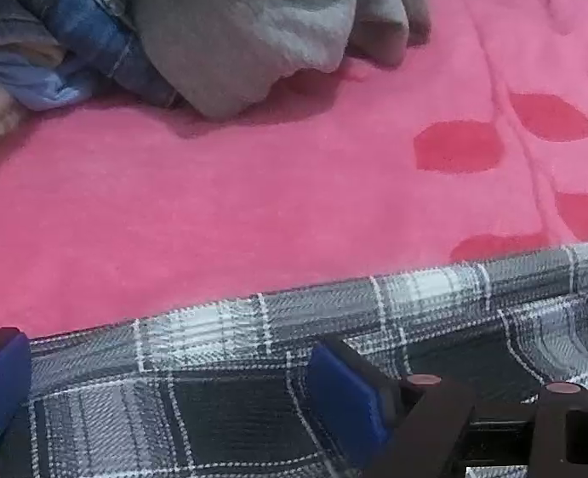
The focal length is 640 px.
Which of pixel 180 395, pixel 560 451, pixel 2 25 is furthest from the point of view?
pixel 2 25

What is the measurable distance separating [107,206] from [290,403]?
0.117 m

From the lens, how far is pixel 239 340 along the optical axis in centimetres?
15.4

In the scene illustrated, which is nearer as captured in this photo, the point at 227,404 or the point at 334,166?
the point at 227,404

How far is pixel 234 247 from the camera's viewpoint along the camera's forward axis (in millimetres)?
207

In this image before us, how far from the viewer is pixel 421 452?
0.261ft

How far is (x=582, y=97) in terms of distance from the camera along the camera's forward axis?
31.1 cm

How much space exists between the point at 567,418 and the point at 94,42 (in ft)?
0.828

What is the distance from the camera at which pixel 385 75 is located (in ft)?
1.045

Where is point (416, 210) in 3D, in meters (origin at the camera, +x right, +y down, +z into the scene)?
(0.045, -0.010, 0.229)

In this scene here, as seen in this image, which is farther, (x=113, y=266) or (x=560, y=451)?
(x=113, y=266)

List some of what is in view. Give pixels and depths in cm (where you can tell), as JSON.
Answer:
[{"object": "bedsheet", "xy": [168, 184], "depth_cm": 23.7}, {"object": "plaid shirt", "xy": [466, 362]}]

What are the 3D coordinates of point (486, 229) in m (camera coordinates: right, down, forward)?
(0.070, -0.003, 0.223)

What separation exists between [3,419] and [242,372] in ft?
0.180

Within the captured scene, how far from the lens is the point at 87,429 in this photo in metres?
0.126

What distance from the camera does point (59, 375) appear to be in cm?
13.9

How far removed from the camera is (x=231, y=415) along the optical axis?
135 mm

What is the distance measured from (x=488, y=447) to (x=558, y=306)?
96mm
